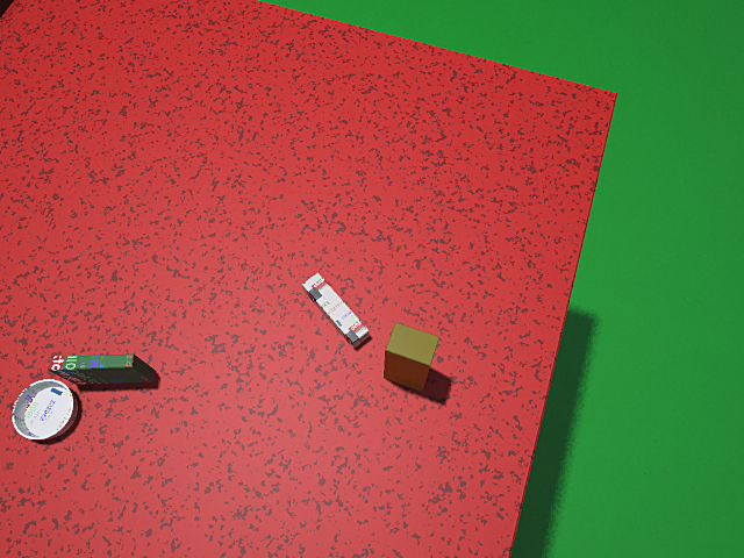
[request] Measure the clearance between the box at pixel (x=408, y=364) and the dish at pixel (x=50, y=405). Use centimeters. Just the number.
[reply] 27.1
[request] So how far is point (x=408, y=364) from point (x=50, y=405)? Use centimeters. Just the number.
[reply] 32.4
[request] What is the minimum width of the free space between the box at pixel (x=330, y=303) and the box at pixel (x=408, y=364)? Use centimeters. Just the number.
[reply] 2.7
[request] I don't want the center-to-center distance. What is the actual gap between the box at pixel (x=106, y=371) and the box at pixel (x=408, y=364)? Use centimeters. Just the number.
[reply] 20.9
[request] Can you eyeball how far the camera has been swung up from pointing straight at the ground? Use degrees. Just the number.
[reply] 23
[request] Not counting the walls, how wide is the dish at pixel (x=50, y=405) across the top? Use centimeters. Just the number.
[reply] 4.9
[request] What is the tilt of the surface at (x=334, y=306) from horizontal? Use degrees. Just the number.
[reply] 0
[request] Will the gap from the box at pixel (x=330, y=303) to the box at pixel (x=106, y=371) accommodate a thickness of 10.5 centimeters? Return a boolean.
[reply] True
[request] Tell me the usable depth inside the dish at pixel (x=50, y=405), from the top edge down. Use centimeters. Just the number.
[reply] 1.3
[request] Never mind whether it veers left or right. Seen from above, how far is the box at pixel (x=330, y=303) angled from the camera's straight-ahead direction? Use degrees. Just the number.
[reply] 40
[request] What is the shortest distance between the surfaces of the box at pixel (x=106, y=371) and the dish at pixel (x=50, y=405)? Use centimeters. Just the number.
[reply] 0.4
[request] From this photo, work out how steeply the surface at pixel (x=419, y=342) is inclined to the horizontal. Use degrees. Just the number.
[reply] 0
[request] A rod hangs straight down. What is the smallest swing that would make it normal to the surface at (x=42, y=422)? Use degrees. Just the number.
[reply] 0
